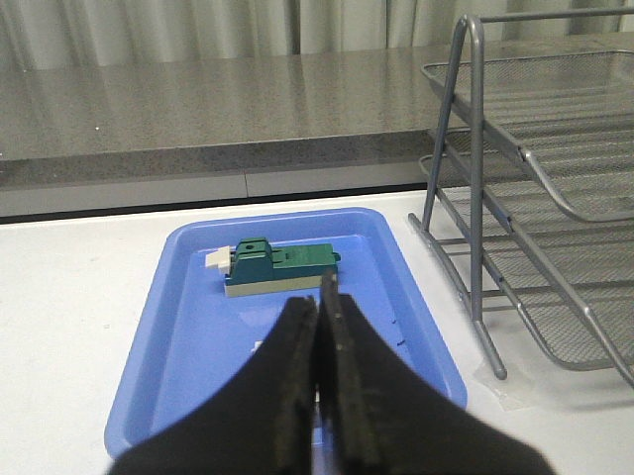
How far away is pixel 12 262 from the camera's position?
0.604 metres

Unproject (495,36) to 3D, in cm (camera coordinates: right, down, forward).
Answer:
(45.6, -46.0, 125.4)

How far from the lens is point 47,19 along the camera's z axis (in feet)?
3.816

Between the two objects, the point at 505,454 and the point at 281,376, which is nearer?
the point at 505,454

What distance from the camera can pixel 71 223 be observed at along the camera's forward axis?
27.03 inches

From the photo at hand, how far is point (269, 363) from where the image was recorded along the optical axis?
8.7cm

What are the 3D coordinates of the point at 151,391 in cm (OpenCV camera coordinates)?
(-13.6, 14.3, 39.8)

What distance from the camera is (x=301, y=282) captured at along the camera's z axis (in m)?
0.518

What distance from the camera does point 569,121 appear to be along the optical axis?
496mm

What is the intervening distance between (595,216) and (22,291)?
0.569m

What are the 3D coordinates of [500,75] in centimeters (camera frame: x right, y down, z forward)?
(22.7, -17.3, 60.6)

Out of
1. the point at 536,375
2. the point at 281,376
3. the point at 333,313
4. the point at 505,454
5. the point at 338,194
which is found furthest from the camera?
the point at 338,194

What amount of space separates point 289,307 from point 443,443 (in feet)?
0.184

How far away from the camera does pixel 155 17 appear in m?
1.169

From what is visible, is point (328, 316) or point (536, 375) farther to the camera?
point (536, 375)

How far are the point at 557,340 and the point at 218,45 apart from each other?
106.7 cm

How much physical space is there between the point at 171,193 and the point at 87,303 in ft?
0.717

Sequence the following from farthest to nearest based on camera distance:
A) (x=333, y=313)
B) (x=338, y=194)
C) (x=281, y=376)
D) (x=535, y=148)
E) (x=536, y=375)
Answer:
(x=338, y=194) > (x=535, y=148) > (x=536, y=375) > (x=333, y=313) > (x=281, y=376)

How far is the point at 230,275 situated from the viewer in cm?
50.6

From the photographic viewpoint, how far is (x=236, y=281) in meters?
0.508

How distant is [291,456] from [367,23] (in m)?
1.269

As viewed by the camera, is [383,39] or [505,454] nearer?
[505,454]

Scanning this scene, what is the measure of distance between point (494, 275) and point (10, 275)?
54.0cm
